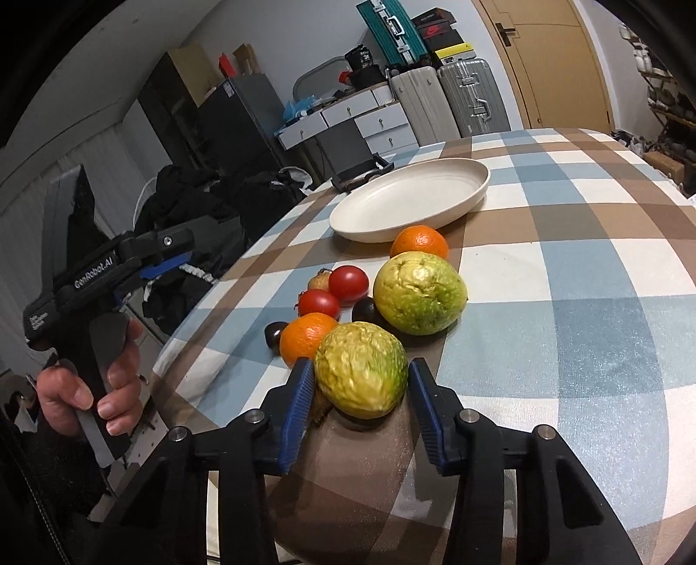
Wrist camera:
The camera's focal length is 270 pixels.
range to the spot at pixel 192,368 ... 25.2 cm
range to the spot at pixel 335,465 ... 11.9 cm
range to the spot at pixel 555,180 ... 22.4 cm
